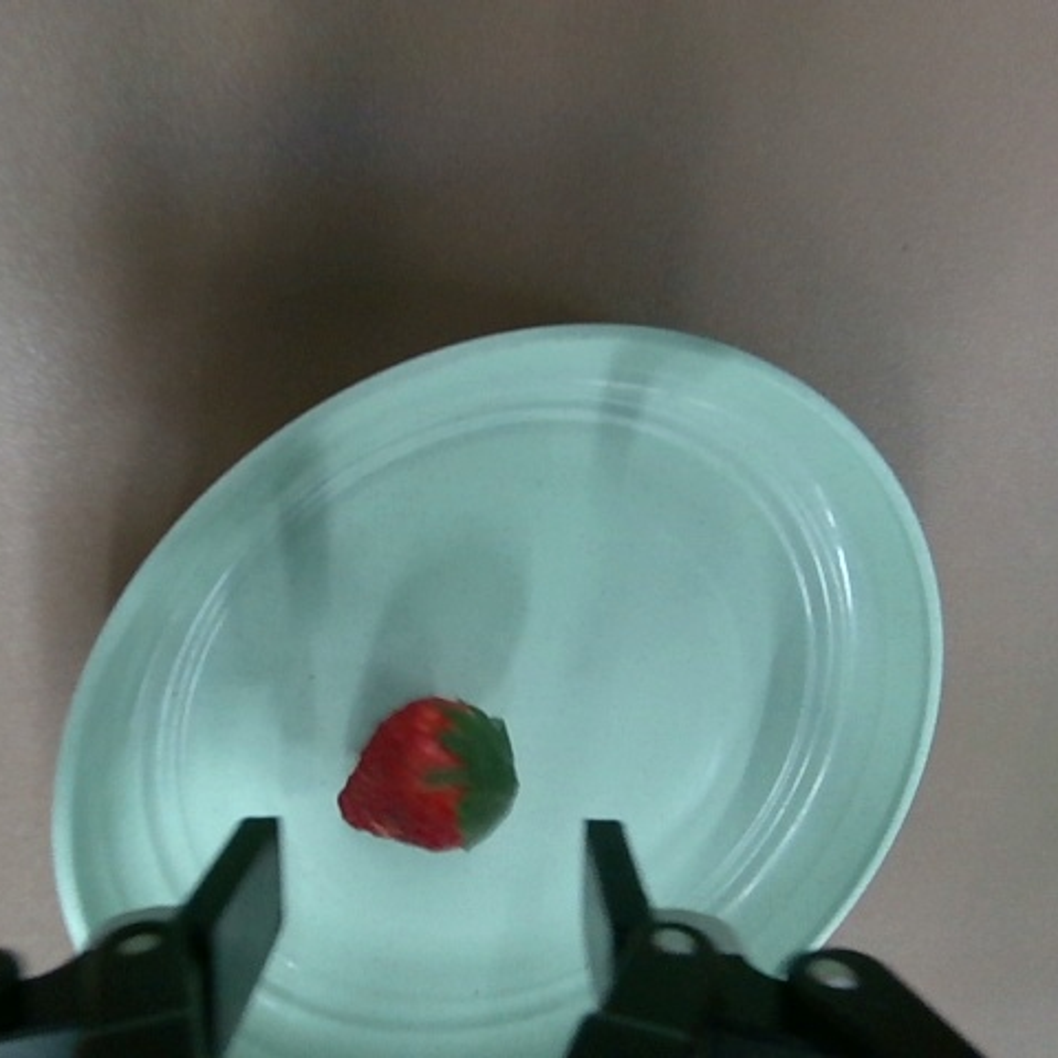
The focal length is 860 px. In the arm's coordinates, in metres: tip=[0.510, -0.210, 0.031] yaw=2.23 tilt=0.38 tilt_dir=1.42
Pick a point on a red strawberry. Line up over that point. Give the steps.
Red strawberry: pixel (430, 783)
Spot straight below the gripper: (421, 829)
Error right in the picture ≈ 0.003 m
Error up in the picture ≈ 0.008 m
Picture right, in the arm's axes = (cos(yaw), sin(yaw)) = (cos(2.23), sin(2.23)) = (-0.612, 0.790)
Picture up, in the arm's axes = (-sin(yaw), cos(yaw)) = (-0.790, -0.612)
Move = error right × picture right + error up × picture up = 0.003 × (-0.612, 0.790) + 0.008 × (-0.790, -0.612) = (-0.008, -0.003) m
Goal = tip + move = (0.510, -0.210) + (-0.008, -0.003) = (0.502, -0.213) m
Distance to move = √((-0.008)² + (-0.003)²) = 0.009 m
Lined up before the move (within 0.02 m)? 0.009 < 0.02, so yes
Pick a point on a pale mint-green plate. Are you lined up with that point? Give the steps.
Pale mint-green plate: pixel (618, 538)
Spot straight below the gripper: (421, 829)
Error right in the picture ≈ 0.053 m
Error up in the picture ≈ 0.047 m
Picture right, in the arm's axes = (cos(yaw), sin(yaw)) = (cos(2.23), sin(2.23)) = (-0.612, 0.790)
Picture up, in the arm's axes = (-sin(yaw), cos(yaw)) = (-0.790, -0.612)
Move = error right × picture right + error up × picture up = 0.053 × (-0.612, 0.790) + 0.047 × (-0.790, -0.612) = (-0.070, 0.013) m
Goal = tip + move = (0.510, -0.210) + (-0.070, 0.013) = (0.440, -0.197) m
Distance to move = √((-0.070)² + 0.013²) = 0.071 m
Lined up (within 0.02 m)? 0.071 ≥ 0.02, so no
